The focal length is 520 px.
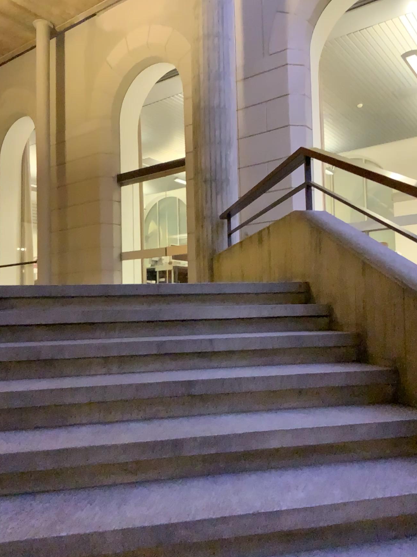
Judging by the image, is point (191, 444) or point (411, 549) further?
point (191, 444)

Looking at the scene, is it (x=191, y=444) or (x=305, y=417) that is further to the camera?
(x=305, y=417)

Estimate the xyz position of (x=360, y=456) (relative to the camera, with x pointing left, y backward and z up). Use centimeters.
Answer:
(-58, -195, -67)

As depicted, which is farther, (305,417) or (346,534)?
(305,417)

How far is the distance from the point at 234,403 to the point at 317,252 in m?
1.35

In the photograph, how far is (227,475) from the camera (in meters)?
1.79

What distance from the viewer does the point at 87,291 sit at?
10.3 feet

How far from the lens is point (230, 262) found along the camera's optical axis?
4.84 m

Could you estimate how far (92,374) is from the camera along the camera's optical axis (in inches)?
88.5

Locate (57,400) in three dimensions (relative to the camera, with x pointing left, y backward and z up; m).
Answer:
(0.60, -2.06, -0.49)

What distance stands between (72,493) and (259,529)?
23.9 inches

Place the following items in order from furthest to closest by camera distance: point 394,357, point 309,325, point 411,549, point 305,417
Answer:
point 309,325, point 394,357, point 305,417, point 411,549

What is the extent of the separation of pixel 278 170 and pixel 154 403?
8.16ft

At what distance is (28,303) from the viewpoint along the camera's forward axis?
286 cm

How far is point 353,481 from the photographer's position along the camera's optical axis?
5.67ft

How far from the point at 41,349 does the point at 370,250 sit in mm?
1700

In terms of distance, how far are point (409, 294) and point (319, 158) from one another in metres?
1.28

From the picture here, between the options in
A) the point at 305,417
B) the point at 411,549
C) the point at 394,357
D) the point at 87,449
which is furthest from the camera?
the point at 394,357

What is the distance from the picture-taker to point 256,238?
14.5 feet

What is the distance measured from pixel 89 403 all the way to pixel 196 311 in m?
1.03

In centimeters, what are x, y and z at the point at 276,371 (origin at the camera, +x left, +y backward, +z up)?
(-31, -236, -43)

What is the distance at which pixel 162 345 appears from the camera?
2.49 metres

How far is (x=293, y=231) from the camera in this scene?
3614mm
